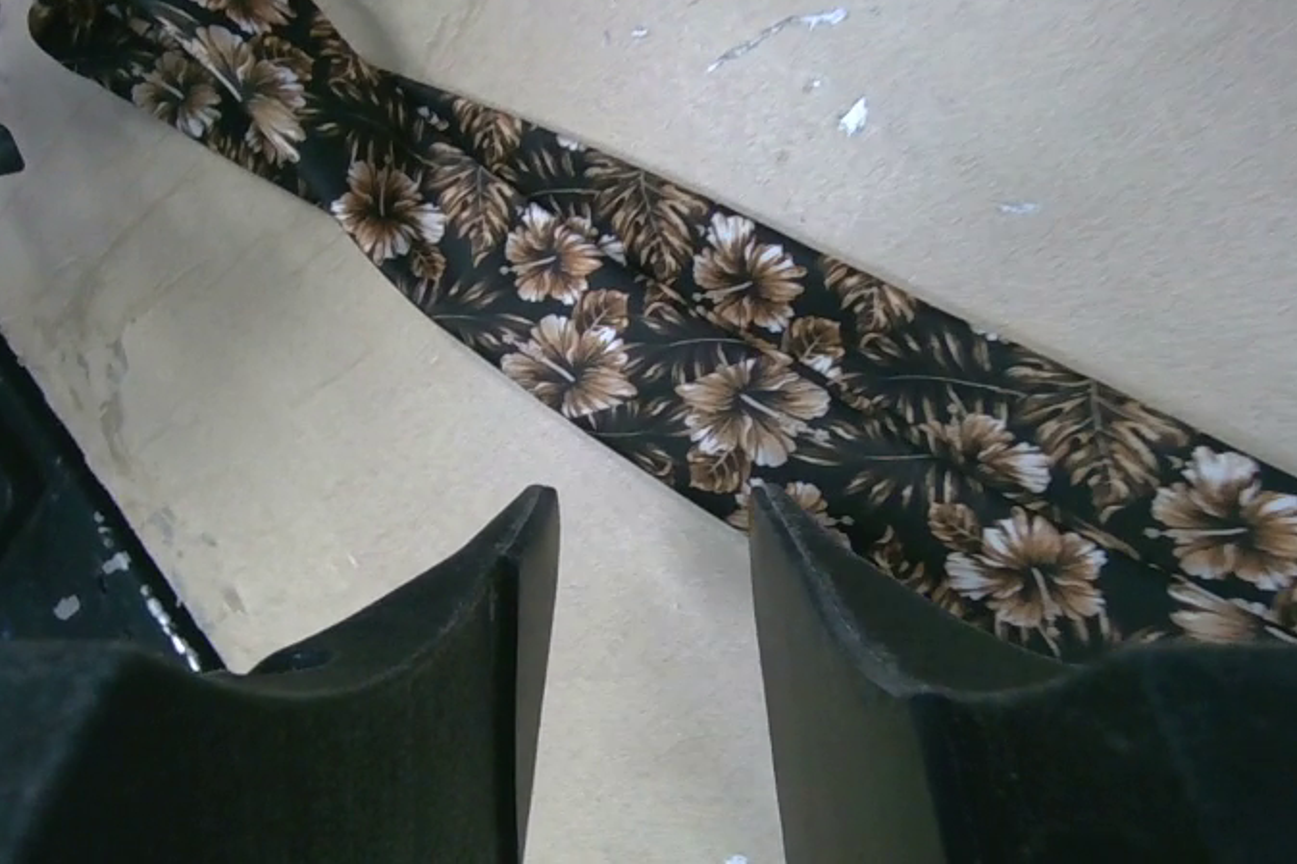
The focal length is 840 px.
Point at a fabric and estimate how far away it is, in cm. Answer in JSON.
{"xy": [1074, 518], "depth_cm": 15.5}
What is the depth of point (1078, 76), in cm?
15.2
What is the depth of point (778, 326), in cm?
17.4
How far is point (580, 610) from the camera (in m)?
0.200
